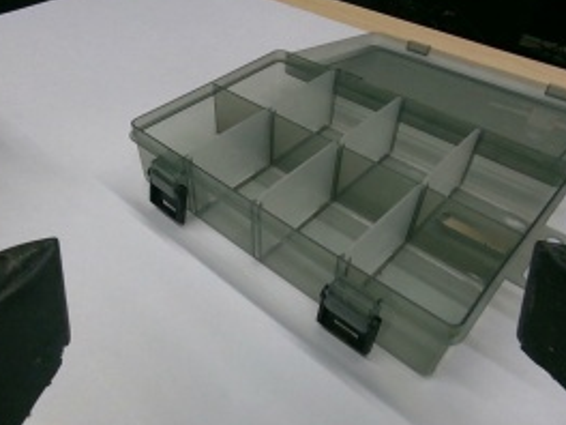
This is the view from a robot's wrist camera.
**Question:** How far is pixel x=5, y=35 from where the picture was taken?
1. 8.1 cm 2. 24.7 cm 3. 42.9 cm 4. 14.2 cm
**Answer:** 3.

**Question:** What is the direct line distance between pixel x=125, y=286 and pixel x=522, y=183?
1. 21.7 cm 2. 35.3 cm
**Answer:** 1.

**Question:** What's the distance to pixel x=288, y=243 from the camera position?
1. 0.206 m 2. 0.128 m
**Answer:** 1.

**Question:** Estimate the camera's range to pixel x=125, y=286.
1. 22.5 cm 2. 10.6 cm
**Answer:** 1.

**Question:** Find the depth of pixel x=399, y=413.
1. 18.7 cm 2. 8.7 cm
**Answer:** 1.

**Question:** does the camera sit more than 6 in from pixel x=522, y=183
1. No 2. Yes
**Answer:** 2.

